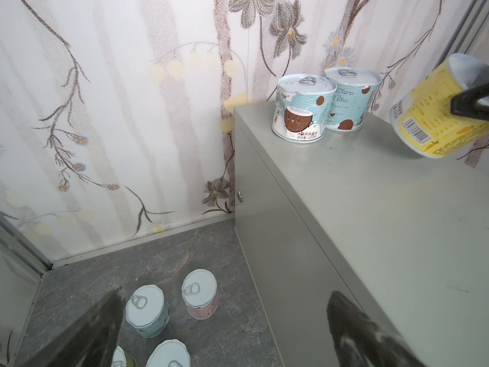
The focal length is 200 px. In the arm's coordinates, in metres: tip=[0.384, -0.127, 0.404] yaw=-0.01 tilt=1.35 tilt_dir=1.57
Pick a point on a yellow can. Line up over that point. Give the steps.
Yellow can: at (438, 117)
Going straight down, the gripper lands at: (224, 335)
Error right in the picture ≈ 0.210 m
Error up in the picture ≈ 0.147 m
Picture right, in the arm's axes = (cos(yaw), sin(yaw)) = (cos(-0.01), sin(-0.01)) = (1.000, -0.010)
Picture up, in the arm's axes = (-sin(yaw), cos(yaw)) = (0.010, 1.000)
Move = error right · picture right + error up · picture up = 0.210 · (1.000, -0.010) + 0.147 · (0.010, 1.000) = (0.211, 0.145) m
Goal = tip + move = (0.384, -0.127) + (0.211, 0.145) = (0.595, 0.018) m
Distance to move = √(0.211² + 0.145²) = 0.256 m
Lined up to begin with (within 0.02 m)? 0.256 ≥ 0.02, so no
